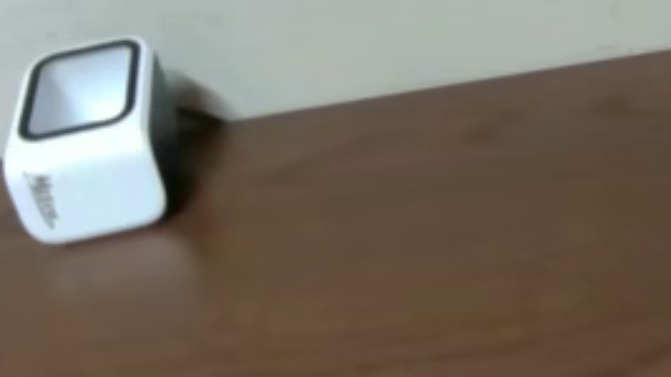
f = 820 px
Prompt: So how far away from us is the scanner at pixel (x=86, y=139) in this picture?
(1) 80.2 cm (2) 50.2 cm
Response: 2

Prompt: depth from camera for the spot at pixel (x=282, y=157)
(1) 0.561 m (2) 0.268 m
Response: 1

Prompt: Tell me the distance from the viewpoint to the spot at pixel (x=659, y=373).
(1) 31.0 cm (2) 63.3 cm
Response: 1

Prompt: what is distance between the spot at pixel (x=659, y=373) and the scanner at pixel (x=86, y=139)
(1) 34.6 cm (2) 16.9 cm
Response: 1

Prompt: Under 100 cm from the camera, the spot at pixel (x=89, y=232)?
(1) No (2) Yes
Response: 2

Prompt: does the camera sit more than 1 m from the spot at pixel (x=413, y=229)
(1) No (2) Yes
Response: 1

